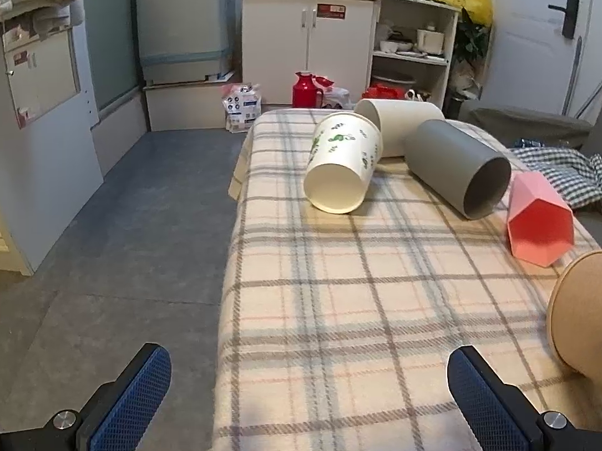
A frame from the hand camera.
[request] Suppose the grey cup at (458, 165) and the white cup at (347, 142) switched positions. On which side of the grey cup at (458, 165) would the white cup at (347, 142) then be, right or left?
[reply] Right
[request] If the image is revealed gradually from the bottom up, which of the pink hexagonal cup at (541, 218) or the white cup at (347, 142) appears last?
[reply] The white cup
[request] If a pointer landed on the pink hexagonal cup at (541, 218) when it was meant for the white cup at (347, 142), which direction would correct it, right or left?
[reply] Left
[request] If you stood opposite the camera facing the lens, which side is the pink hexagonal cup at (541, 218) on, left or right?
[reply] Left
